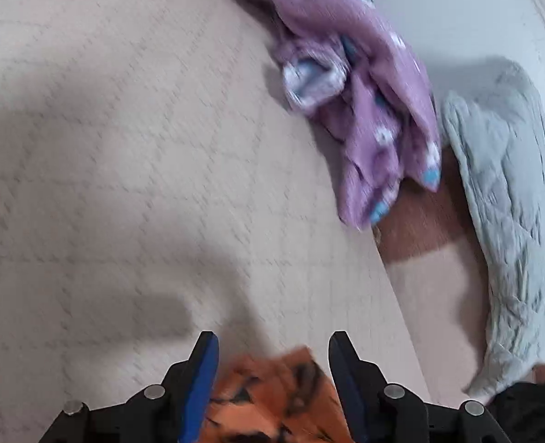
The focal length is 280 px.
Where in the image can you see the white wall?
[479,9]

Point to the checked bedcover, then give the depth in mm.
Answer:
(89,179), 108 mm

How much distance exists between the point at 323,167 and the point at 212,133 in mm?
129

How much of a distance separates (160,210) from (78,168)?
47 millimetres

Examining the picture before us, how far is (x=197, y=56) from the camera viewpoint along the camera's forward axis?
176mm

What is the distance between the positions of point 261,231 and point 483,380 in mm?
621

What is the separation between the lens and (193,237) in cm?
14.4

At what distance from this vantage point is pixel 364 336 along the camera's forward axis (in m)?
0.272

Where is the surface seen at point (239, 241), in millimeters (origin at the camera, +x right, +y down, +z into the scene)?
(-20, 12, 169)

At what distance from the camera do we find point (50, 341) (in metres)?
0.077

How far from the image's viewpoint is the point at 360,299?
280 millimetres

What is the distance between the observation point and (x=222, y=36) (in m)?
0.202

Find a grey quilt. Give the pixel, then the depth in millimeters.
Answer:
[511, 225], 257 millimeters

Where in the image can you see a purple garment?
[360, 88]

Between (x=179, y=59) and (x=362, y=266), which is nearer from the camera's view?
(x=179, y=59)

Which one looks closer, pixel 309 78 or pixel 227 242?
pixel 227 242

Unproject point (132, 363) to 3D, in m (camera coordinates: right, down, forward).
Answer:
(-0.062, 0.059, 0.100)

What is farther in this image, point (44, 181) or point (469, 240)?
point (469, 240)

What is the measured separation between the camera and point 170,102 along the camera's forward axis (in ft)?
0.498

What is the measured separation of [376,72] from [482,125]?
143 millimetres

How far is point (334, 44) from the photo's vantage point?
0.204 metres
